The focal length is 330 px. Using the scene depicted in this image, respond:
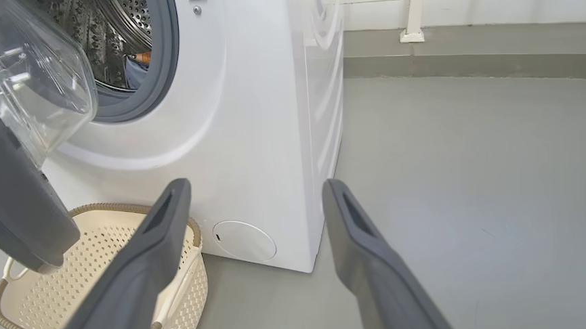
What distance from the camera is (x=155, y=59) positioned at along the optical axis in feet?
1.18

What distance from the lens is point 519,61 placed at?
3.081 ft

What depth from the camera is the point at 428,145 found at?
2.601ft

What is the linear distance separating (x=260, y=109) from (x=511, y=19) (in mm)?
1072

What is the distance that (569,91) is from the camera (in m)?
0.90

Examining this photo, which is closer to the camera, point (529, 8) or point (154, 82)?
point (154, 82)

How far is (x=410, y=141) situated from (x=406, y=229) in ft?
0.86

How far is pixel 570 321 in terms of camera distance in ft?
1.56

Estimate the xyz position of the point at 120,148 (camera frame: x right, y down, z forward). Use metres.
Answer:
(-0.265, -0.023, 0.478)

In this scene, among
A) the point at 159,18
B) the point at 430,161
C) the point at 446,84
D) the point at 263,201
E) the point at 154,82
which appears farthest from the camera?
the point at 446,84

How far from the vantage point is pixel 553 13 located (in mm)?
1033

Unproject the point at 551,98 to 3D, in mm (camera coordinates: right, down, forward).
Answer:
(635, -165, 881)

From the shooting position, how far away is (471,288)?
52.3 cm

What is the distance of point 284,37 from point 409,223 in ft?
1.46

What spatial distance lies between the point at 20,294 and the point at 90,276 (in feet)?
0.43

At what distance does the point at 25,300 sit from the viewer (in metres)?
0.46

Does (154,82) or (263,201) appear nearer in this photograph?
(154,82)

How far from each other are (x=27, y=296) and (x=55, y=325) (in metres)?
0.07

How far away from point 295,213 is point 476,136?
54.5cm

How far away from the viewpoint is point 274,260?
1.786 ft

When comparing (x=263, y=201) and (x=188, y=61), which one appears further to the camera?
(x=263, y=201)

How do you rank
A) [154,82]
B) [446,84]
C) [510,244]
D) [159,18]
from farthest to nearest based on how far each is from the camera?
[446,84] > [510,244] > [154,82] > [159,18]

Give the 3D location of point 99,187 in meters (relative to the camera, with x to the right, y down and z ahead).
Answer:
(-0.328, 0.042, 0.530)
